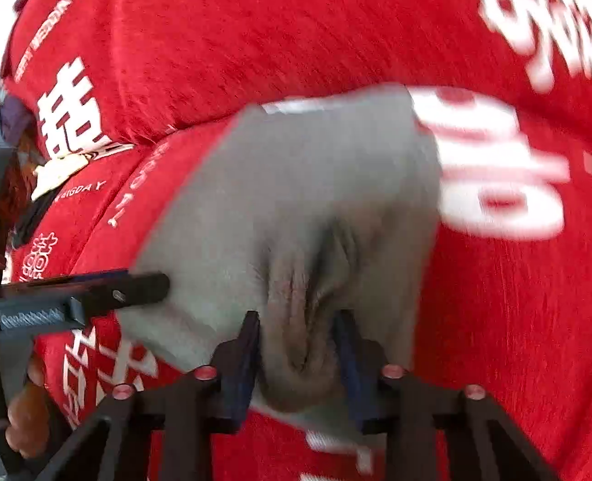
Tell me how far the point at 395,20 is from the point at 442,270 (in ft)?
0.753

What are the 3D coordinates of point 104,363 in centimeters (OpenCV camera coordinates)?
(-17.8, 11.2, 19.7)

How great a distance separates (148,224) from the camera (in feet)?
0.964

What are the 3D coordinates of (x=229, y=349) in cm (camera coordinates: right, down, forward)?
(-2.4, 3.8, 9.2)

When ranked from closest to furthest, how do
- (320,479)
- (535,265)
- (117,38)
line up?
(320,479) < (535,265) < (117,38)

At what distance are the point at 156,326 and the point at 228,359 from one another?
0.086 metres

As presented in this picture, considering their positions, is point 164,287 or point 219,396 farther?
point 164,287

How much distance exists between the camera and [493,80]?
0.203 metres

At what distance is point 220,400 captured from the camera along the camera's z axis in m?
0.069

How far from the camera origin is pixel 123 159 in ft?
1.692

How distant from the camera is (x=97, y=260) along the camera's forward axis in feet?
0.970

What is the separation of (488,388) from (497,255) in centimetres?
8.6

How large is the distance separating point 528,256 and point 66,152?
0.940 m

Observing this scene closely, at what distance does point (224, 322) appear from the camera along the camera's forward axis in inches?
5.38

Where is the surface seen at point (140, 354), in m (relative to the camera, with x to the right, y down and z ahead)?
(-0.128, 0.093, 0.191)

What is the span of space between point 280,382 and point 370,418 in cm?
5.1

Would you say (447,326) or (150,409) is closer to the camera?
(150,409)

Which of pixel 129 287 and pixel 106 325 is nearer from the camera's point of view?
pixel 129 287

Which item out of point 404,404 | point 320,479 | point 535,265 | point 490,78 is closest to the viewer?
point 404,404

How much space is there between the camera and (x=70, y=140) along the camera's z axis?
1.738ft

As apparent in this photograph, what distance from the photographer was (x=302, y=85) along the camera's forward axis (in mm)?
293

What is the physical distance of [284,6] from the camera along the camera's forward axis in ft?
0.699

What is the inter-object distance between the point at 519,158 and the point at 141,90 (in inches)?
20.35
